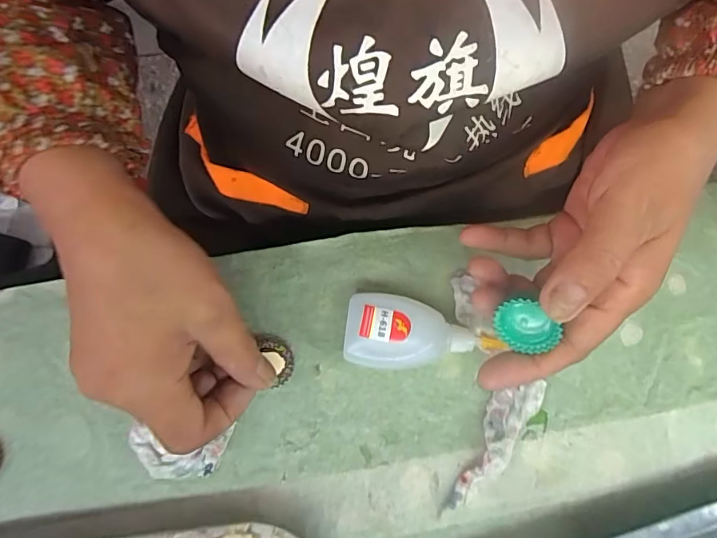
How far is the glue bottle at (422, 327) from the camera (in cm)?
29.2
